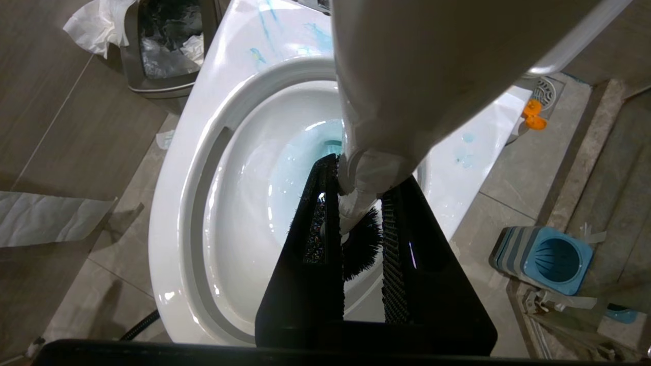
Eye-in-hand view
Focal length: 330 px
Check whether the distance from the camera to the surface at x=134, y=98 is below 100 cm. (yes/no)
Yes
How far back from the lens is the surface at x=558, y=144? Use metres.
0.789 m
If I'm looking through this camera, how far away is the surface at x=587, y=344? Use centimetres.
53.8 cm
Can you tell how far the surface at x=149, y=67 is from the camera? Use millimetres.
603 mm
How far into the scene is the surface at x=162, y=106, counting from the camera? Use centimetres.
66.5 cm
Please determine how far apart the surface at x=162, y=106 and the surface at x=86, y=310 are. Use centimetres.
59.7 cm
